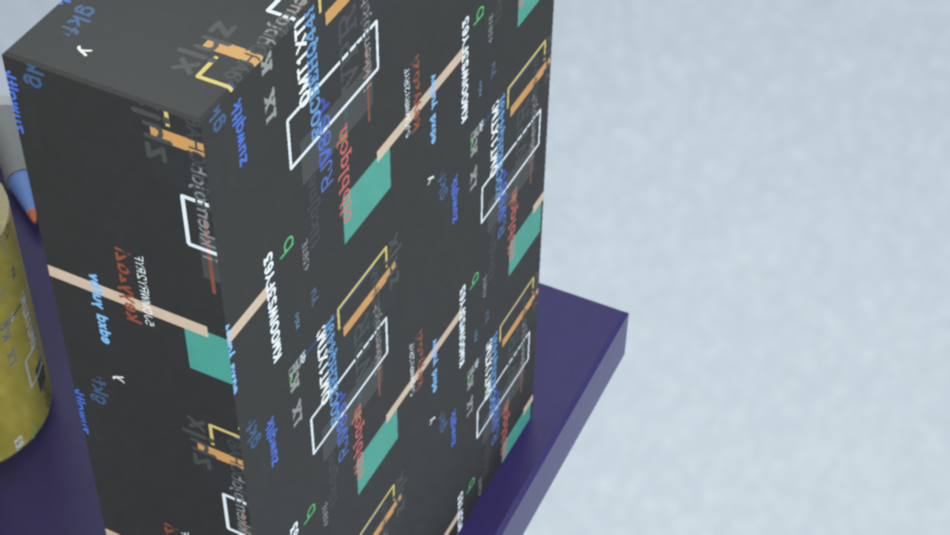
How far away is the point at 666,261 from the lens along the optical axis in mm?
2030

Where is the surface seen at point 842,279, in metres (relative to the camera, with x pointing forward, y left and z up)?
(2.013, -0.416, -0.014)

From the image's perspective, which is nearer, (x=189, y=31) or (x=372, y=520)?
(x=189, y=31)

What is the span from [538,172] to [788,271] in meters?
1.44

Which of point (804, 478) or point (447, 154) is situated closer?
point (447, 154)

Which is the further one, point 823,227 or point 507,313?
point 823,227

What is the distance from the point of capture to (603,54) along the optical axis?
2.30 metres

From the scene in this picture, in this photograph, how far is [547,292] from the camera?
0.77 meters

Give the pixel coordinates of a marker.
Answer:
(14, 158)

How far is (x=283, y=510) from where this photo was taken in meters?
0.51

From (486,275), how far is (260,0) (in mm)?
207

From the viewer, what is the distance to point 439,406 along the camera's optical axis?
606 millimetres

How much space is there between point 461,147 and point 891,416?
1.41 metres

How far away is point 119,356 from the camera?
462 mm

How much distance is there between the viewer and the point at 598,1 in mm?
2384

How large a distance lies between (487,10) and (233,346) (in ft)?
0.47

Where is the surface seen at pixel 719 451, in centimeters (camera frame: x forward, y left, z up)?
(183.2, -25.2, -18.9)

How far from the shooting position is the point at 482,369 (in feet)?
2.09
